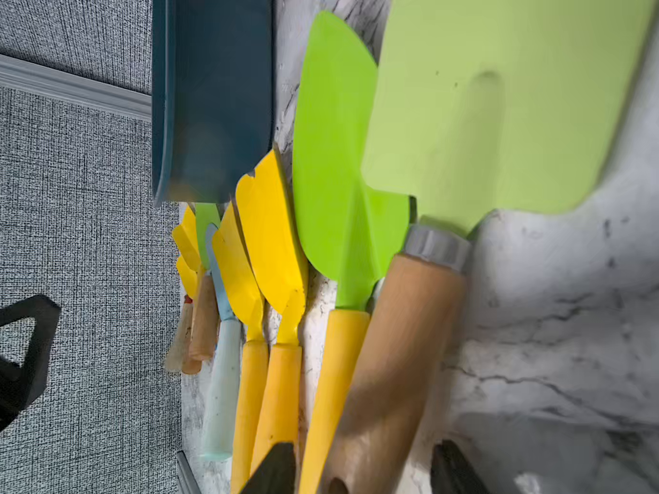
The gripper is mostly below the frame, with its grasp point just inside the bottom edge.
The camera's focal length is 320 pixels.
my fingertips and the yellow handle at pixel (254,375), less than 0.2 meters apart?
yes
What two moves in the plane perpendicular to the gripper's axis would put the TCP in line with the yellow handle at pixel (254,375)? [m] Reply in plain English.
In the tool frame, pointing the fingers straight at the yellow handle at pixel (254,375) calls for a shift of 0.077 meters to the left and 0.069 meters down.
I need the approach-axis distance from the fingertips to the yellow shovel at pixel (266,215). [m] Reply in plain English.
About 0.125 meters.
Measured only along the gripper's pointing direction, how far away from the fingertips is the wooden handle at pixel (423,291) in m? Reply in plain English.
0.014 meters in the pointing direction.
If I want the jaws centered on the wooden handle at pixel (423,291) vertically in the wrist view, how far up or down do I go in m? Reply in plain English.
The wooden handle at pixel (423,291) is 0.047 meters up.
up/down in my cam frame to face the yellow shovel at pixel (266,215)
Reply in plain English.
That's a move up.
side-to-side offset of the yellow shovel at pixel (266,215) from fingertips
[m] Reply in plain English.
Something like 0.058 meters to the left.
